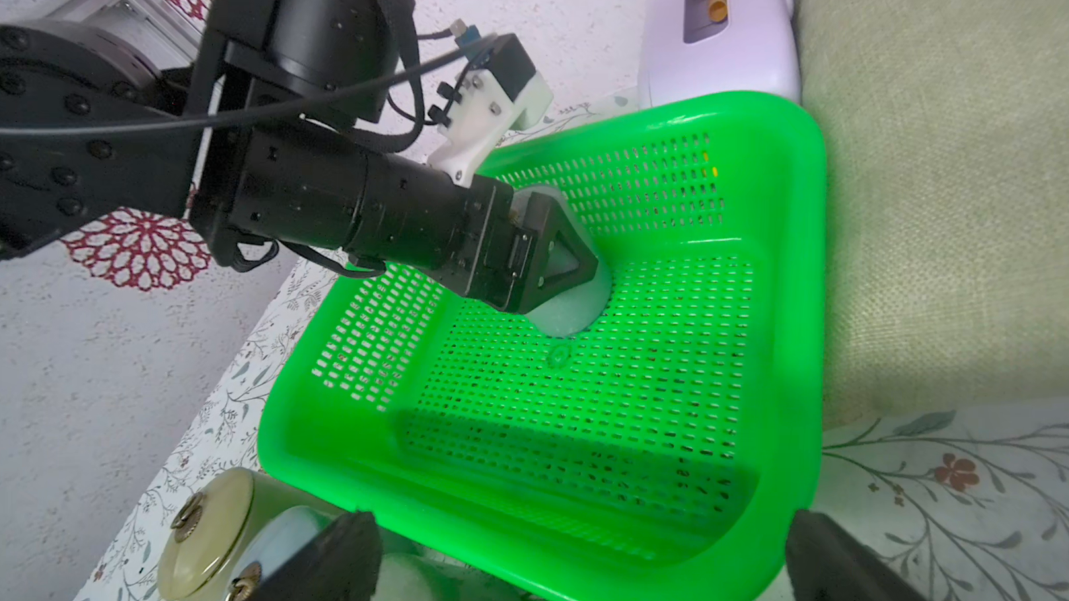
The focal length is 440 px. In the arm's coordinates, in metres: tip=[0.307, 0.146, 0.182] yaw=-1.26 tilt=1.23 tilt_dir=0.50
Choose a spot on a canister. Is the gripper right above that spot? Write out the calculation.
Canister: at (565, 314)
Spot straight below the gripper: (693, 597)
Error right in the image: about -0.092 m
Error up in the image: about 0.188 m
Image right, in the arm's axes = (cos(yaw), sin(yaw)) = (cos(-1.26), sin(-1.26)) = (0.306, -0.952)
Image up, in the arm's axes = (-sin(yaw), cos(yaw)) = (0.952, 0.306)
Move = error right * image right + error up * image up = -0.092 * (0.306, -0.952) + 0.188 * (0.952, 0.306) = (0.151, 0.145) m
Target = tip + move = (0.307, 0.146) + (0.151, 0.145) = (0.458, 0.291) m
Length of the move = sqrt(0.151^2 + 0.145^2) = 0.209 m
Lined up (within 0.02 m)? 0.209 >= 0.02, so no
